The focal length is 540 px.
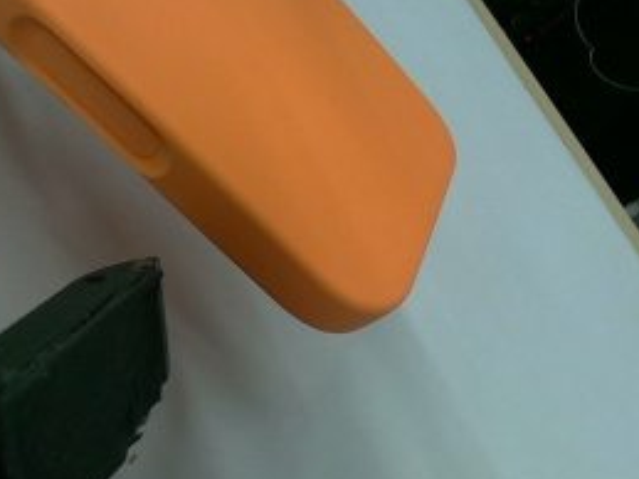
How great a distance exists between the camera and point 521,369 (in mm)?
217

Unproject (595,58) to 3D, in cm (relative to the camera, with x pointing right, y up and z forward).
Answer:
(71.6, 47.1, 131.6)

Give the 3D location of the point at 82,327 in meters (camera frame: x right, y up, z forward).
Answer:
(-0.026, -0.010, 0.063)

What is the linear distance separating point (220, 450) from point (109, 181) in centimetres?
8.0

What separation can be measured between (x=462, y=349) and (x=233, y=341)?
94 mm

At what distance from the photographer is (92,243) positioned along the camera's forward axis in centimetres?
14.7

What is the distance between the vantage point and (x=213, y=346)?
5.89 inches

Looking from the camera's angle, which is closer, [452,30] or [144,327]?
[144,327]

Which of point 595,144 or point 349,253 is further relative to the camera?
point 595,144

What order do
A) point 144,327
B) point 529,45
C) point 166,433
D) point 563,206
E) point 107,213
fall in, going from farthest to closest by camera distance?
point 529,45 → point 563,206 → point 107,213 → point 166,433 → point 144,327

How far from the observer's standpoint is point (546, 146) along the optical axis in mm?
344

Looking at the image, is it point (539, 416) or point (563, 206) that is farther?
point (563, 206)

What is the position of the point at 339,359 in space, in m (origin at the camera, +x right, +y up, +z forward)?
(0.007, -0.038, 0.170)

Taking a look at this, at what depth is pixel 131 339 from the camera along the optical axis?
7.2 cm

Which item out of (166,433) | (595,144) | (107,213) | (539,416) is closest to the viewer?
(166,433)

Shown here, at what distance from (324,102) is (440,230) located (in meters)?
0.156

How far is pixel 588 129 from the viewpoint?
4.102ft

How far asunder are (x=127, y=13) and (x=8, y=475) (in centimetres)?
5.1

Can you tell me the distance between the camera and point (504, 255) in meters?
0.251

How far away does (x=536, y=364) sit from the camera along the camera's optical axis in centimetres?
22.3

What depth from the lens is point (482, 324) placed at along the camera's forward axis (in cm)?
21.6

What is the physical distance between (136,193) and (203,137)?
10.4cm
